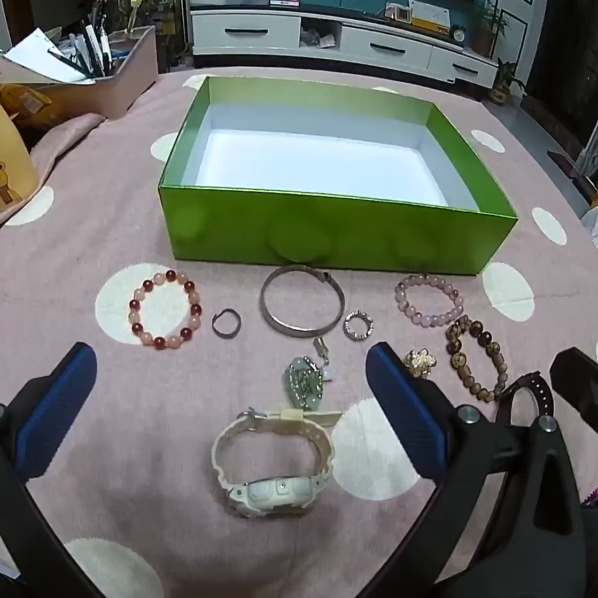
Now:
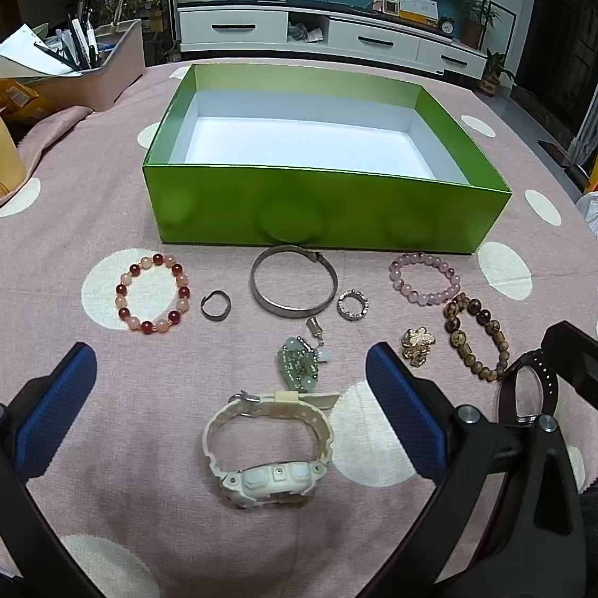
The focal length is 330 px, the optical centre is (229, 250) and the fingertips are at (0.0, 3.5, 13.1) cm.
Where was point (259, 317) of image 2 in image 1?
[268, 336]
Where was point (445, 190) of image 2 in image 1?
[453, 215]
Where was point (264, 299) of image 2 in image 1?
[273, 318]
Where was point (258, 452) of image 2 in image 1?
[263, 466]
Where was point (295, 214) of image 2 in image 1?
[304, 234]
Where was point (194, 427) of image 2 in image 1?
[202, 440]
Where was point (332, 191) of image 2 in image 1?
[341, 214]
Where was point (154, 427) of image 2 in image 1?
[164, 439]
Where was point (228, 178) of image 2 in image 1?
[240, 200]
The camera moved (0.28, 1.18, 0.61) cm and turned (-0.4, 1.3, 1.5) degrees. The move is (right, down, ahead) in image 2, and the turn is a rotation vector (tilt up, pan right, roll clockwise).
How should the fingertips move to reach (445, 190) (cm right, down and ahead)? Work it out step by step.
Match in image 1: (453, 215)
Lens distortion: too large to triangulate
Depth by eye ≈ 18.8 cm
Right of the camera ≈ 14.8 cm
Down from the camera ≈ -4.1 cm
Offset = (right, down, depth) - fingertips = (14.8, -4.1, 18.8) - (0.0, 3.5, 13.1) = (14.8, -7.6, 5.7) cm
Is that point where the fingertips would close? no
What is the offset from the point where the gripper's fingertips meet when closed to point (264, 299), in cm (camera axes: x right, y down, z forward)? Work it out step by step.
Match in image 1: (273, 318)
Lens distortion: too large to triangulate
Depth by eye ≈ 21.0 cm
Right of the camera = (x - centre x) * depth / focal length = (264 - 229) * 21.0 / 330 = 2.2 cm
Down from the camera = (y - centre y) * depth / focal length = (299 - 250) * 21.0 / 330 = 3.1 cm
Offset = (right, down, depth) - fingertips = (2.2, 3.1, 21.0) - (0.0, 3.5, 13.1) = (2.2, -0.4, 7.9) cm
Is that point where the fingertips would close? no
